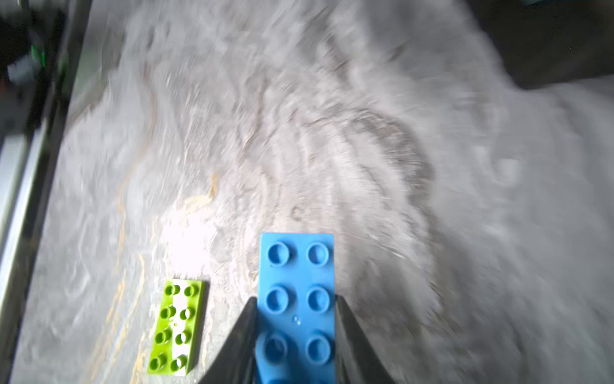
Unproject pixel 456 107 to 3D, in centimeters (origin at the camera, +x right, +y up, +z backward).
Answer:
(19.1, 9.1, -25.9)

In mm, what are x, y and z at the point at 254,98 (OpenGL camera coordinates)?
(-51, 100, -256)

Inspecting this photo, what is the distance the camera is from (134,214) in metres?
0.21

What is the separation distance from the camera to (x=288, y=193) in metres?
0.22

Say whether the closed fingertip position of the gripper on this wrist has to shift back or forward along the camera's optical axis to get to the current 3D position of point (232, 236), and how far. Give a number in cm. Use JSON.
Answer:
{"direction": "forward", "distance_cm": 11.2}

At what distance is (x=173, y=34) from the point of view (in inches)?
11.36

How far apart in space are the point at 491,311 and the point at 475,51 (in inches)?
11.70

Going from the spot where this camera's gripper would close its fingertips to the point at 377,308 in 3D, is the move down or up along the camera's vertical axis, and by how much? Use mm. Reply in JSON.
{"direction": "down", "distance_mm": 48}

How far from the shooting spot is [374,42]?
0.945 ft

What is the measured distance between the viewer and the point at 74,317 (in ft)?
0.60

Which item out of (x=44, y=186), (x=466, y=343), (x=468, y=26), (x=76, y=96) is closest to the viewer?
(x=466, y=343)

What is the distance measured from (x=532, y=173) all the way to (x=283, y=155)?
0.27 meters

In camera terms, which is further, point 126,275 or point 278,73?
point 278,73

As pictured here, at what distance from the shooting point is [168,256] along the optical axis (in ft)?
0.66

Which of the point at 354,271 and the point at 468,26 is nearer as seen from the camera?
the point at 354,271

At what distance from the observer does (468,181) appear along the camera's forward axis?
22.9cm

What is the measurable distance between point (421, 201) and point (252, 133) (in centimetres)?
19.4

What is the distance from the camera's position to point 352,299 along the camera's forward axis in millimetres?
192

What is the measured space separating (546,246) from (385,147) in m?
0.18

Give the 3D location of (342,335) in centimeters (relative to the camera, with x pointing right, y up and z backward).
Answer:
(1.6, -4.7, -7.4)

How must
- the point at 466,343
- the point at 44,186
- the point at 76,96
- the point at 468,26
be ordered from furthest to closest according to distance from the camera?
the point at 468,26, the point at 76,96, the point at 44,186, the point at 466,343

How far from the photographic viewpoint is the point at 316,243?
90 millimetres

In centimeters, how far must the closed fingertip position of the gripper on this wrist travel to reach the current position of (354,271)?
11.8

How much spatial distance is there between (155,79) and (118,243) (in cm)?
18.4

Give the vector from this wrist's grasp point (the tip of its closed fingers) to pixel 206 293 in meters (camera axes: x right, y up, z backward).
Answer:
(-0.082, -0.037, -0.097)

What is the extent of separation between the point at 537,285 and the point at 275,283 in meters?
0.26

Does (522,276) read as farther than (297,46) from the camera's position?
No
